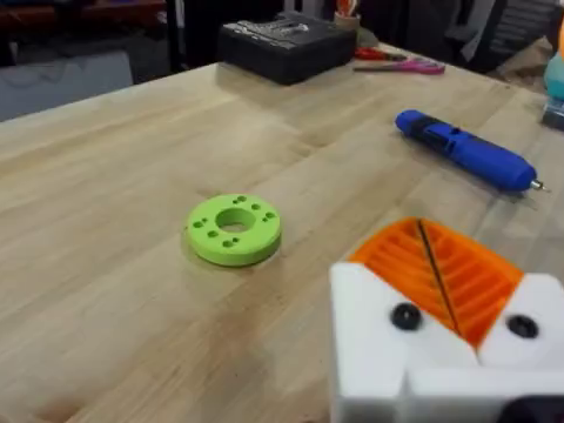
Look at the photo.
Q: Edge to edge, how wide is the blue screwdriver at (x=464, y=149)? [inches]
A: 1.7 inches
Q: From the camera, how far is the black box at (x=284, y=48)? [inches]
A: 27.5 inches
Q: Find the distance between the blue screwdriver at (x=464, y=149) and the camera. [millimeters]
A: 550 millimeters
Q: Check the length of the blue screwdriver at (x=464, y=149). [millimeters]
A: 212 millimeters
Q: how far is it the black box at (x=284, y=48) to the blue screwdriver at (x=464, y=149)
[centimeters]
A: 34.1 centimeters
